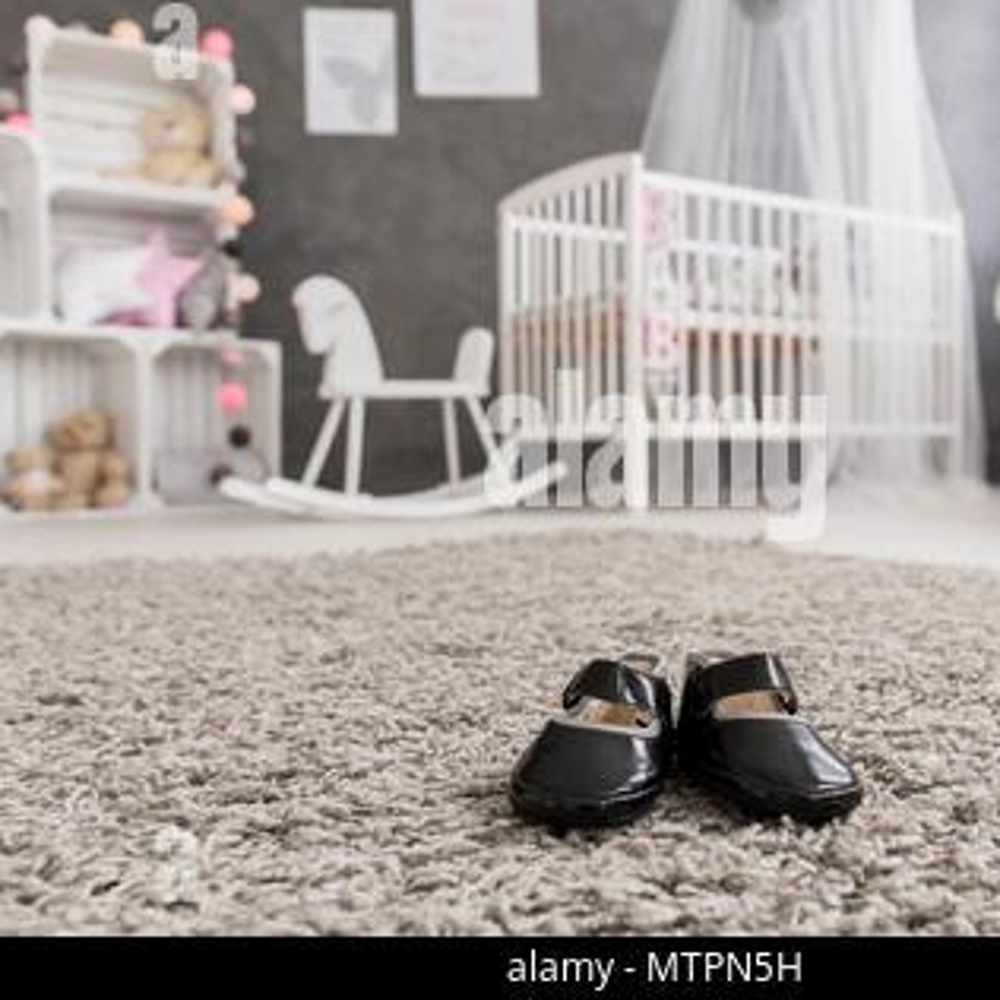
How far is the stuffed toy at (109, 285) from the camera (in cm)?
276.0
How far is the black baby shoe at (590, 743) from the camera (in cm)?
51.3
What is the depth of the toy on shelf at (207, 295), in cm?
287.9
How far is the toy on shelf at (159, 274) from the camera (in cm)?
284.4
